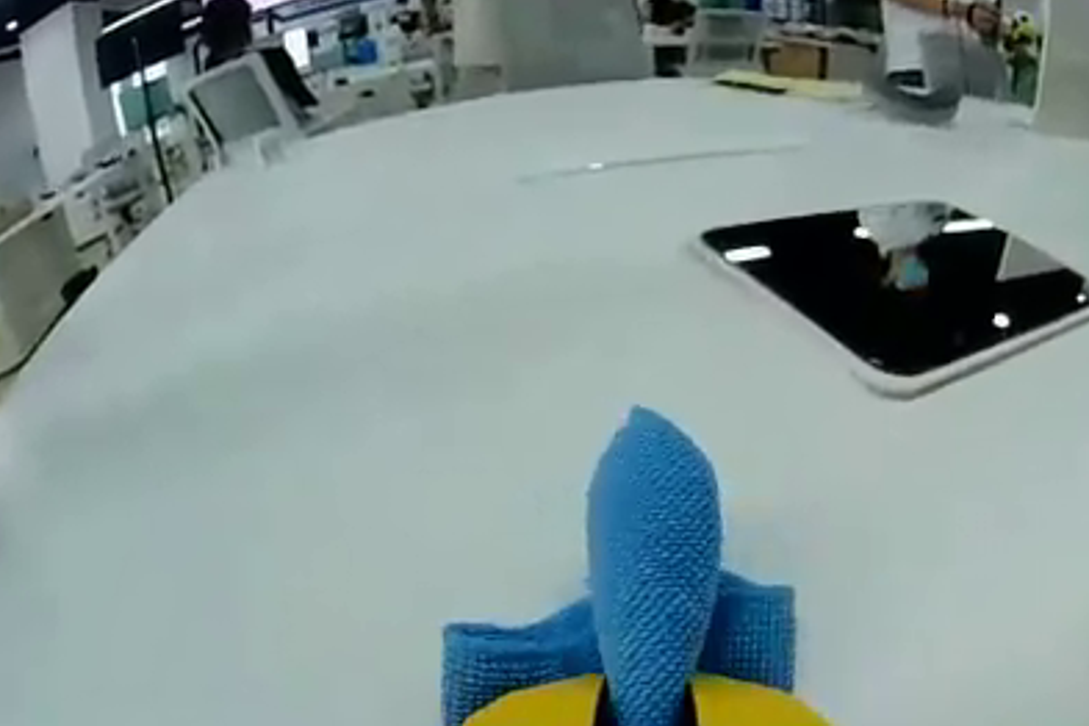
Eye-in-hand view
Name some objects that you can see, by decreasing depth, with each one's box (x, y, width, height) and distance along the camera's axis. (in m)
- office chair: [684, 8, 84, 70], 2.581 m
- office chair: [183, 53, 119, 110], 1.401 m
- office chair: [865, 33, 108, 94], 0.690 m

